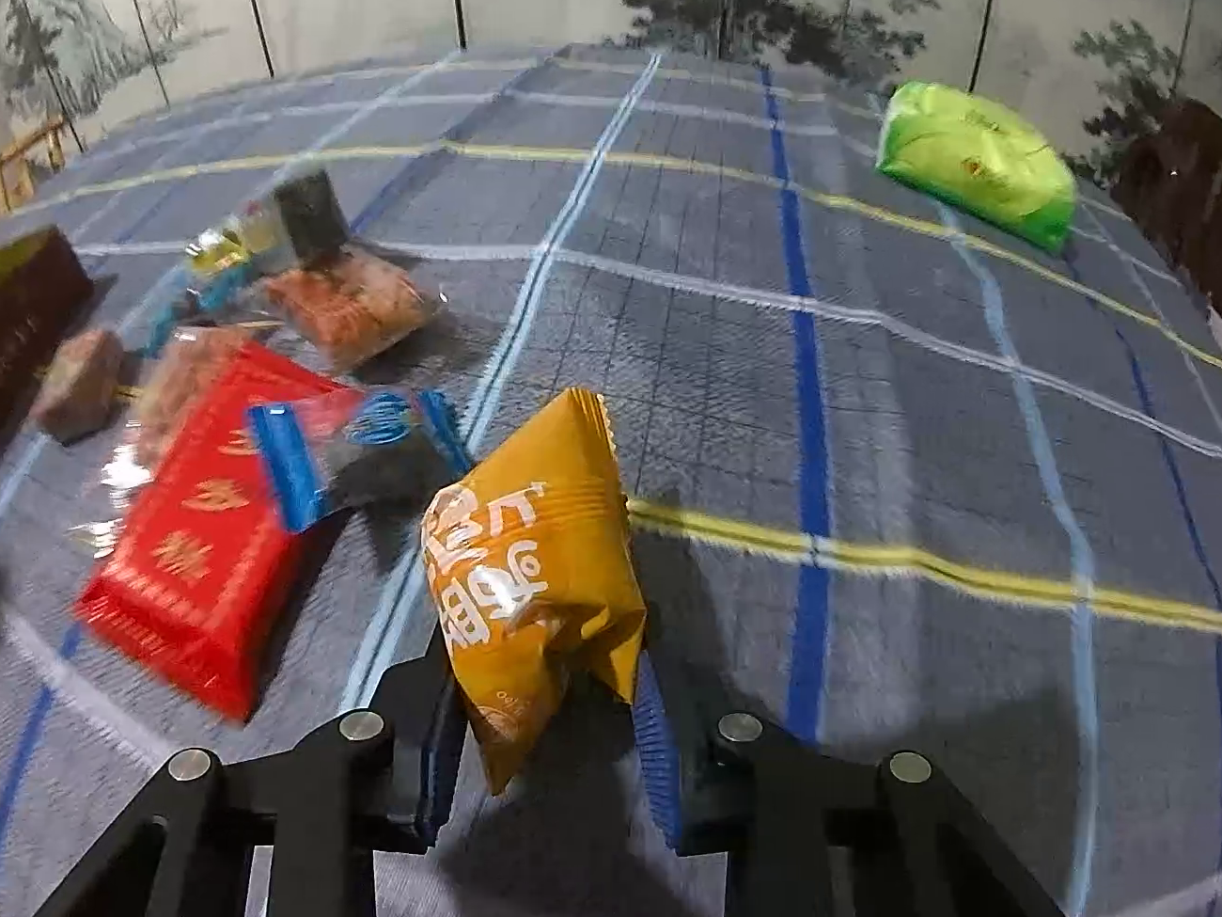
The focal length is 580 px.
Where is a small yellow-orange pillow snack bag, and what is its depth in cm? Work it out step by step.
Position in the image: (536, 563)
Opposite edges: (436, 611), (634, 570)
Apparent size = √((634 - 436)² + (611 - 570)²) = 202 px
Physical size ≈ 3.6 cm
Distance from the camera = focal length · physical size / apparent size = 580 · 3.6 / 202 = 10.3 cm
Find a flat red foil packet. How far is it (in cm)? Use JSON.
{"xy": [207, 545], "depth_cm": 13.7}
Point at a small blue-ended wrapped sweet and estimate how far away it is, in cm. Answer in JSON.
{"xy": [357, 460], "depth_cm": 14.0}
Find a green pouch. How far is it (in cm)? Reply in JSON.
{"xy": [978, 159], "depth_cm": 23.8}
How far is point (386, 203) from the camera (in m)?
0.275
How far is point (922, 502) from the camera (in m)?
0.151
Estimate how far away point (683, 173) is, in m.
0.279
